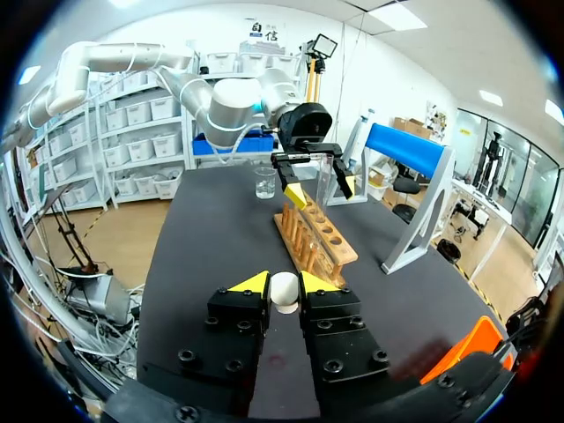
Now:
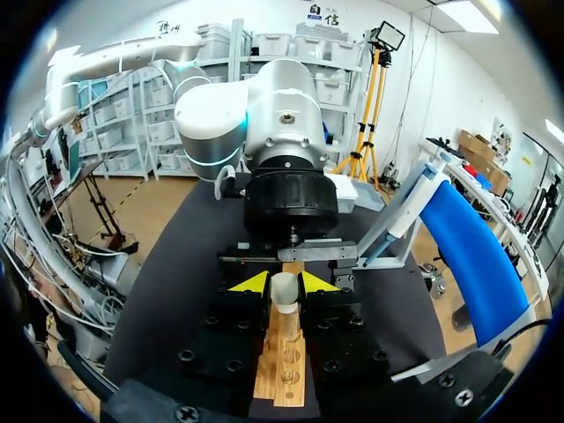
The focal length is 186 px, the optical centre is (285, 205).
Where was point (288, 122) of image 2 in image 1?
[292, 97]
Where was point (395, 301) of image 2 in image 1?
[371, 218]
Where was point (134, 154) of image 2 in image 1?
[91, 184]
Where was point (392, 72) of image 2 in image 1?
[326, 78]
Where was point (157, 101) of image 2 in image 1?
[112, 125]
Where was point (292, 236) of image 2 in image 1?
[316, 128]
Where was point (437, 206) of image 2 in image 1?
[373, 137]
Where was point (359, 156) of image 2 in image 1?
hidden
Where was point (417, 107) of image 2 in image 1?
[350, 105]
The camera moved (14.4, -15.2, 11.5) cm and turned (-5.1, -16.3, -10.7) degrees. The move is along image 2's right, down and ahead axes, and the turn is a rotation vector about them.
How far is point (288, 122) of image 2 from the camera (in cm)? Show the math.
Same point in image 1: (292, 97)
Lens distortion: too large to triangulate
Depth by eye ≈ 17.6 cm
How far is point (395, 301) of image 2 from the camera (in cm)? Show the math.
Same point in image 1: (371, 218)
Lens distortion: too large to triangulate
Depth by eye ≈ 31.1 cm
